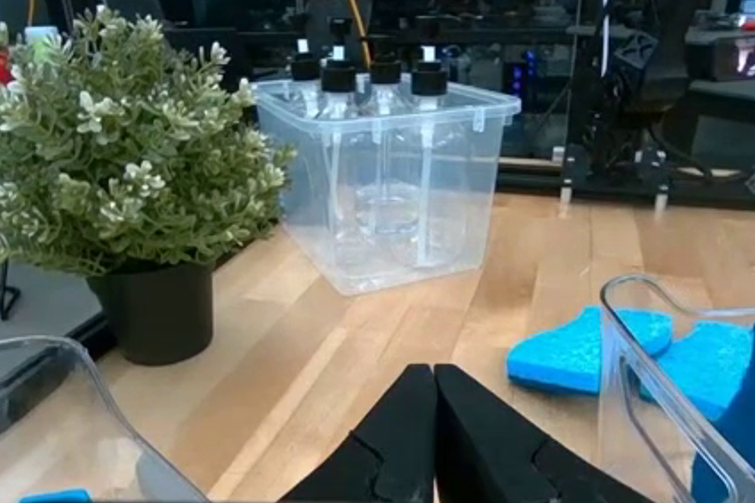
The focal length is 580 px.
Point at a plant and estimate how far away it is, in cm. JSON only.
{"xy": [122, 179], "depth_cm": 30.1}
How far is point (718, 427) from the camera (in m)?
0.248
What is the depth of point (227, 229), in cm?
34.8
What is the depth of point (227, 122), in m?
0.340
